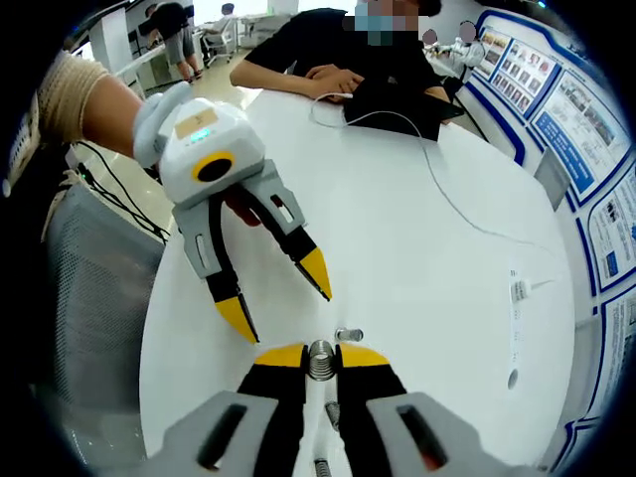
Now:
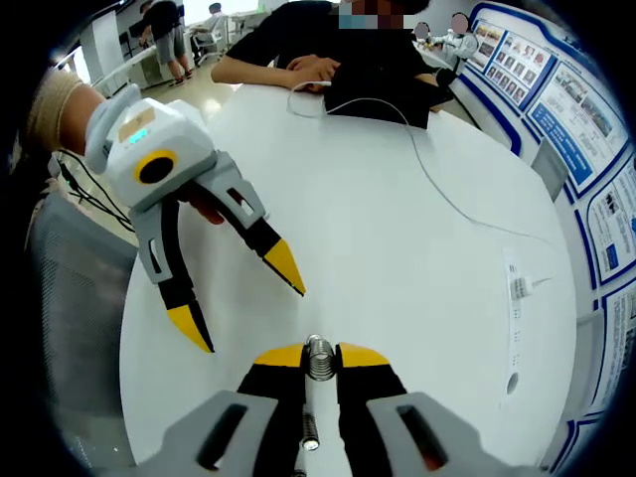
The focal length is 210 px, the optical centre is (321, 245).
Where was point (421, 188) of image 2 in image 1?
[433, 198]
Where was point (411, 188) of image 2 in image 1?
[424, 198]
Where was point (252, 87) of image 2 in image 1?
[273, 94]
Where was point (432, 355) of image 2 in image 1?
[442, 349]
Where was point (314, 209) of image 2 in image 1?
[339, 214]
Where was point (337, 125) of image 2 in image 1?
[356, 135]
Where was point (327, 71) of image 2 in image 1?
[347, 82]
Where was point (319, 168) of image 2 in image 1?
[342, 177]
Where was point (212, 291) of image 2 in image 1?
[244, 287]
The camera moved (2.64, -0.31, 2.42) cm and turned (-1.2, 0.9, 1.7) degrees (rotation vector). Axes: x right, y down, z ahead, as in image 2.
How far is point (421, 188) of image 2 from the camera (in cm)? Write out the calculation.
Same point in image 1: (433, 198)
Lens distortion: too large to triangulate
Estimated depth ≈ 29.4 cm
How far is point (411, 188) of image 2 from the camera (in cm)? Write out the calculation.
Same point in image 1: (424, 198)
Lens distortion: too large to triangulate
Estimated depth ≈ 29.0 cm
